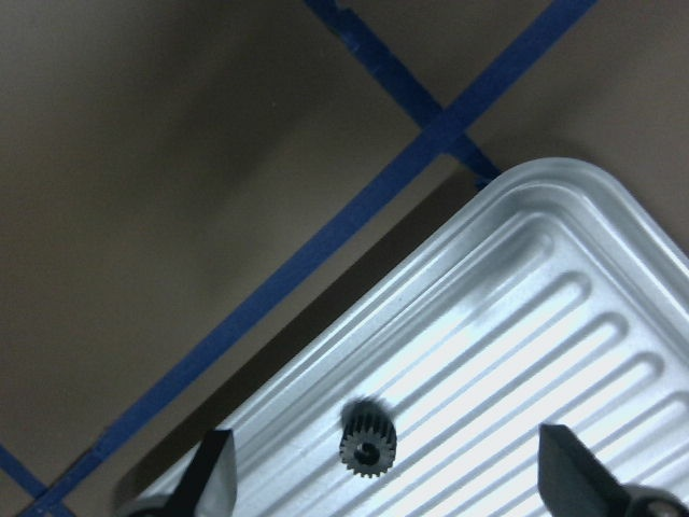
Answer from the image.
In camera coordinates, point [79, 472] has a depth of 22 cm.
Point [619, 50] lies at roughly 16 cm from the camera.
The distance between the lens and point [609, 336] is 18 cm.
Straight-line distance, point [609, 336] to point [79, 472]: 23 cm.
